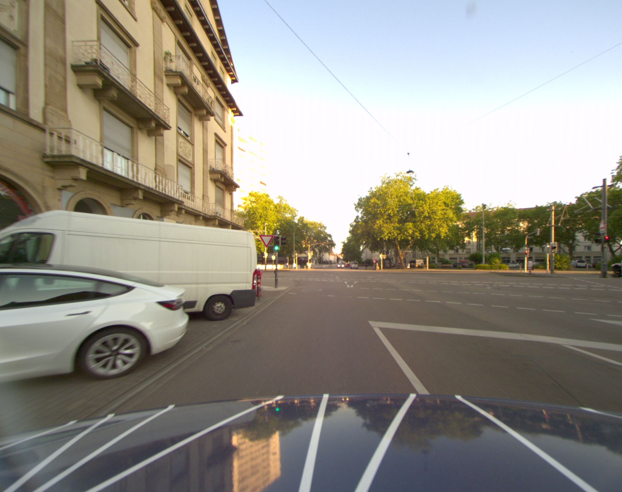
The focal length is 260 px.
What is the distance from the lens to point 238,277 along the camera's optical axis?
6848 millimetres

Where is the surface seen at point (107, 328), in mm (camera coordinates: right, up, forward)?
(-2567, -1050, 3360)

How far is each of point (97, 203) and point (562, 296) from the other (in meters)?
20.5

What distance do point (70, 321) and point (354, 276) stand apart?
79.5ft

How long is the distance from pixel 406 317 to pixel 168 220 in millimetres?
13497

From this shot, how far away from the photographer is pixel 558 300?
10.3 meters

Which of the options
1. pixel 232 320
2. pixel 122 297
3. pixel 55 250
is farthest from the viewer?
pixel 232 320

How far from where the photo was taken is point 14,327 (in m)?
2.97

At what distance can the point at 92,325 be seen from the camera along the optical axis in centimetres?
330

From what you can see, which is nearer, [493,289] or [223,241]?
[223,241]

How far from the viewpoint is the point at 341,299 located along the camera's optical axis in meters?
11.0

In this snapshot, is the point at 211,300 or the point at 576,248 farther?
the point at 576,248

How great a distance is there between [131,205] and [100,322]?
9.98 metres

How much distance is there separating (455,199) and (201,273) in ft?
172

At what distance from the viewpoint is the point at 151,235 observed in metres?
5.84

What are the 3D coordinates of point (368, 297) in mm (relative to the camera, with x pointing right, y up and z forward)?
(2690, -2375, 11585)

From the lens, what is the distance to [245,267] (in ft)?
22.9

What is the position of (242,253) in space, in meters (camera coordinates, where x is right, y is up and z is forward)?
(-1.80, -0.21, 6.96)

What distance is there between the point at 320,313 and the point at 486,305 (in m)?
6.45

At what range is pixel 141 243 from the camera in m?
5.70

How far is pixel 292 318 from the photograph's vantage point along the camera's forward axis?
24.6ft

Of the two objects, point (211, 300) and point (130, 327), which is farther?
point (211, 300)

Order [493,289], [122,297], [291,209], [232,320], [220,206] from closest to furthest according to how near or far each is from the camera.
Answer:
[122,297] < [232,320] < [493,289] < [220,206] < [291,209]
